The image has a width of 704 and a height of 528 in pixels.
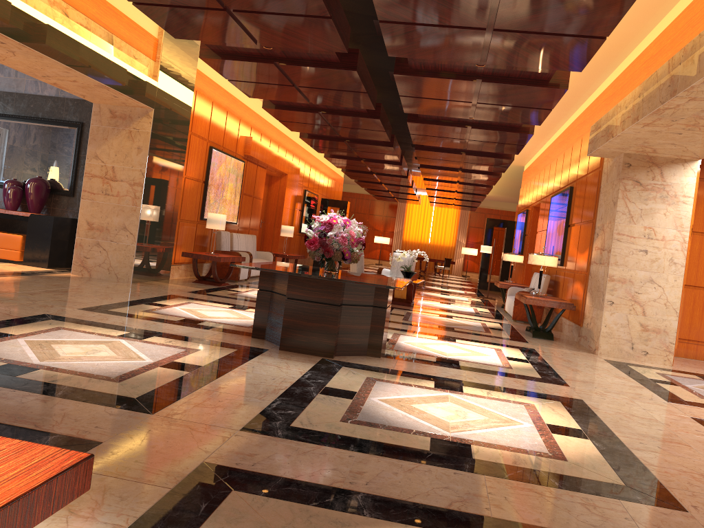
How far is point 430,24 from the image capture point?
5.97 meters

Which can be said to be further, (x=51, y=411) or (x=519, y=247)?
(x=519, y=247)

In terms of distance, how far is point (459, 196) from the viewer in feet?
75.1

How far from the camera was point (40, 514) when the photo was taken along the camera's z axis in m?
1.23

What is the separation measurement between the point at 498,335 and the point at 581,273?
5.99 ft

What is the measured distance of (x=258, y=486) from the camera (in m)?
2.62

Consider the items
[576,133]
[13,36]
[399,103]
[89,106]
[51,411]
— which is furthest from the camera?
[399,103]

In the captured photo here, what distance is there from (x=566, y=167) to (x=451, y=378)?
782 centimetres

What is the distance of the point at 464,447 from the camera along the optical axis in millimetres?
3507

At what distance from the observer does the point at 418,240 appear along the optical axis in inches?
1296

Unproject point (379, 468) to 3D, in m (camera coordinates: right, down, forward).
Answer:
(0.14, 1.13, 3.01)

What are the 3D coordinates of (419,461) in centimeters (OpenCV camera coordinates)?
(35, 116, 318)

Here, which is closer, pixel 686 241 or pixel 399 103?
pixel 686 241

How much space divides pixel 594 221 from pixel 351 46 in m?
4.63

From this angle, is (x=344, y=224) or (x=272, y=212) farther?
(x=272, y=212)

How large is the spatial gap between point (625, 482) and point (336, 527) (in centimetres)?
180

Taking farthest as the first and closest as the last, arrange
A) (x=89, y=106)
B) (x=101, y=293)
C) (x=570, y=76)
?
(x=89, y=106) > (x=570, y=76) > (x=101, y=293)

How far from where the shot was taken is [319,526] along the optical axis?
91.5 inches

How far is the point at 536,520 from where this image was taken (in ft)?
8.65

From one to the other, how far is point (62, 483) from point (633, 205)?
26.8 feet

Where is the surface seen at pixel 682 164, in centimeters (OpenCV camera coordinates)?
(436, -99, 804)

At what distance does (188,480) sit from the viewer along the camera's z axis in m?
2.58

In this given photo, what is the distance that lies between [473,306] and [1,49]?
9.98m
